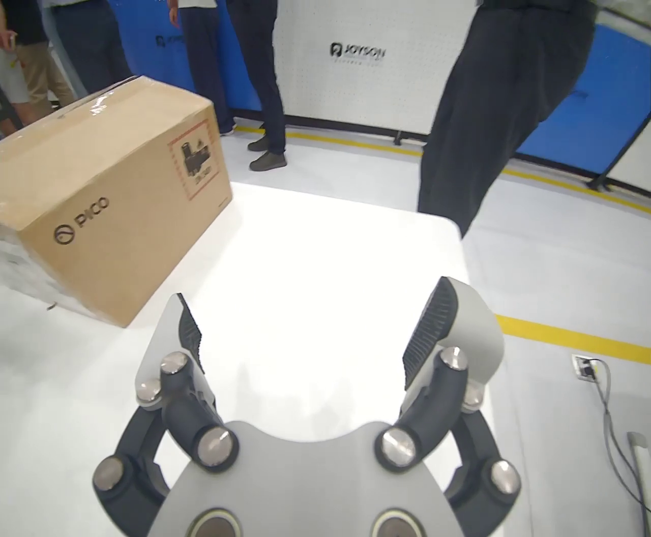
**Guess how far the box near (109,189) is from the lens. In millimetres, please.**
243 mm

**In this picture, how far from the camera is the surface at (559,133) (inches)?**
70.3 in

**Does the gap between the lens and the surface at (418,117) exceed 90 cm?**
Yes

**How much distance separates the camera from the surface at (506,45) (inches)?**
17.3 in

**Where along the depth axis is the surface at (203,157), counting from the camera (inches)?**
14.3 in

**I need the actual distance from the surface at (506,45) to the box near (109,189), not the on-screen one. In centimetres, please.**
73.2 cm

